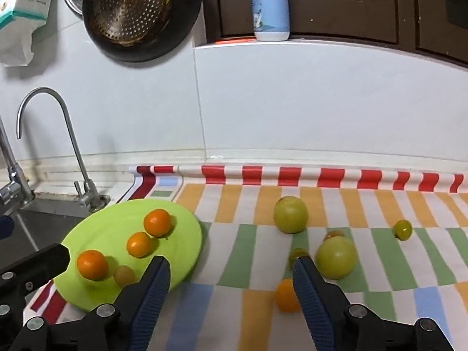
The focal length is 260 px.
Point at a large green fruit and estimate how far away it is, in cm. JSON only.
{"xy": [290, 213], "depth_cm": 33.0}
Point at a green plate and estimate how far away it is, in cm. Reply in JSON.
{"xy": [106, 232], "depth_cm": 36.7}
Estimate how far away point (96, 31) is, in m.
0.33
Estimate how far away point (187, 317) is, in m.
0.25
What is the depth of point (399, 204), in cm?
37.5
